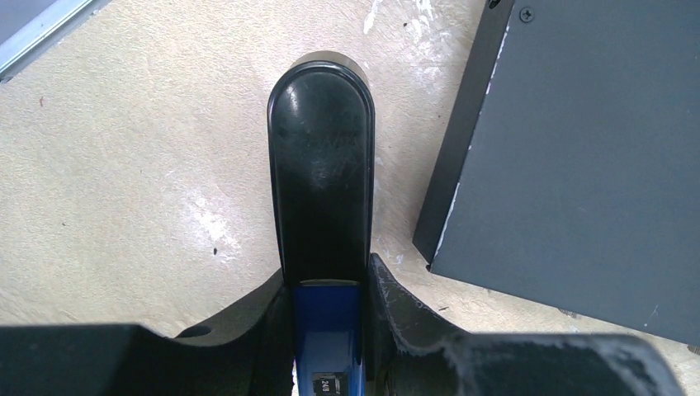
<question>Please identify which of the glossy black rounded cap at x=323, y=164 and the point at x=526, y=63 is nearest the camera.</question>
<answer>It's the glossy black rounded cap at x=323, y=164.</answer>
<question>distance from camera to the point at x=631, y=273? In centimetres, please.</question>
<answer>It's about 13.7 centimetres away.</answer>
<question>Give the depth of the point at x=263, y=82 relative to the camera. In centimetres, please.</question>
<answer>Close to 17.0 centimetres.</answer>
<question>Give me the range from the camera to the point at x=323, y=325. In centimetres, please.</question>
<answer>Maybe 11.7 centimetres.</answer>
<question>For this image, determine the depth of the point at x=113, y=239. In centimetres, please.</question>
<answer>It's about 17.6 centimetres away.</answer>
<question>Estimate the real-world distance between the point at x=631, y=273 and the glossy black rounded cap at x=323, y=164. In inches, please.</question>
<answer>Just about 5.0 inches.</answer>
